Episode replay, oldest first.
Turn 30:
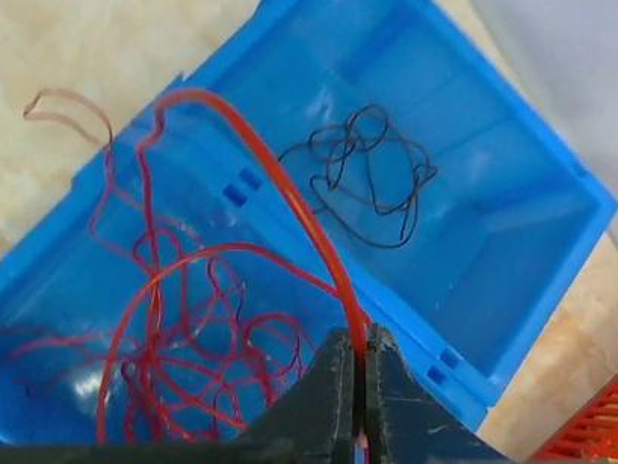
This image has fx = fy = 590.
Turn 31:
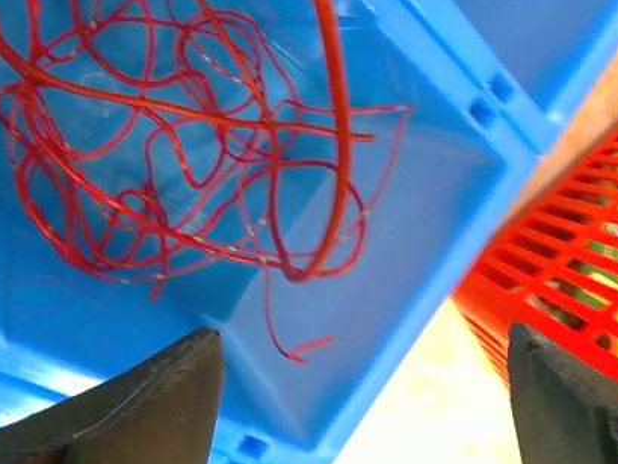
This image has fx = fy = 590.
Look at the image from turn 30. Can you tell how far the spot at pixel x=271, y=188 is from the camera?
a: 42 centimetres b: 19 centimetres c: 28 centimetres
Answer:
c
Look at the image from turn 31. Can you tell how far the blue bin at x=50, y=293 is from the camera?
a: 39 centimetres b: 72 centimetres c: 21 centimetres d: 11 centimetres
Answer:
c
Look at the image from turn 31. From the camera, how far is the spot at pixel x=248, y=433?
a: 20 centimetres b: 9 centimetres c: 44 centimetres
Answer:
a
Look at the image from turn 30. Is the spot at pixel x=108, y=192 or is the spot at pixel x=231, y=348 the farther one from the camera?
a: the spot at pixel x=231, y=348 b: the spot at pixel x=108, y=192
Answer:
a
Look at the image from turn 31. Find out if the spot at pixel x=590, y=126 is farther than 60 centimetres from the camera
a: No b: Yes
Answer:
a
